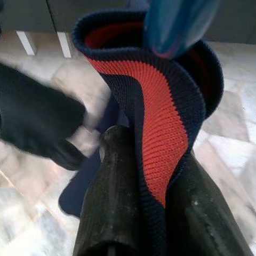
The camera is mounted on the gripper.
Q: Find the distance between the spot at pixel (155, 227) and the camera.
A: 2 in
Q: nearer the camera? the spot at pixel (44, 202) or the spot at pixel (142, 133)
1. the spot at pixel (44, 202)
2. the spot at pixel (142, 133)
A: 2
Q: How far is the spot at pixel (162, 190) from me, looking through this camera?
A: 2 in
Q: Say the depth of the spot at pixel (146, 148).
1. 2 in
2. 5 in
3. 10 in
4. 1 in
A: 1
